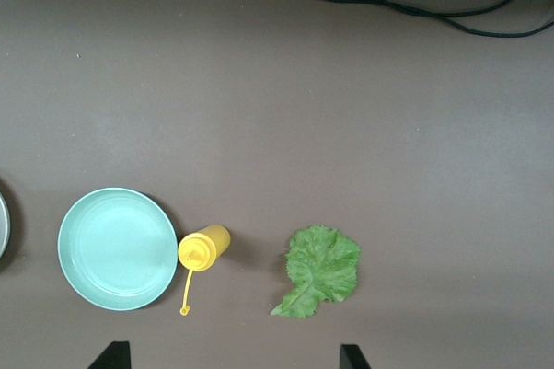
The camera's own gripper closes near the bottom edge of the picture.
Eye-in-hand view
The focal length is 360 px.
how far forward must the claw go to be level with the leaf
Use inches. Number only. 15.3
How far across, left or right, is the leaf from the jaws? Use inches. right by 4.2
